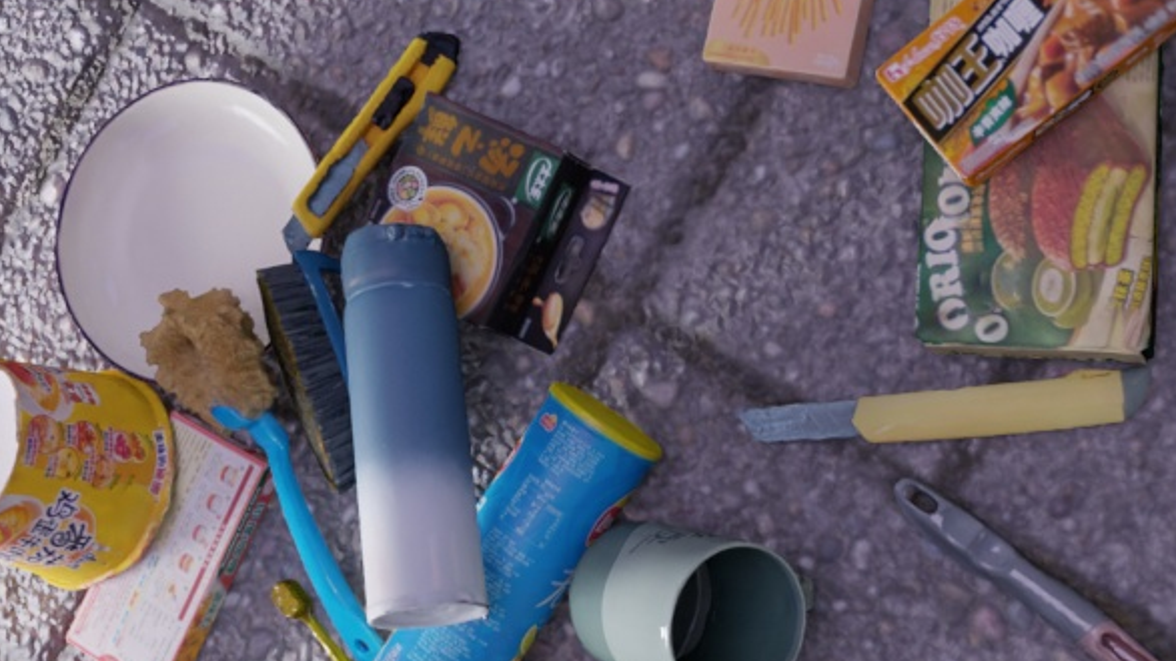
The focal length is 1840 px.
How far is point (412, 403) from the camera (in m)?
0.954
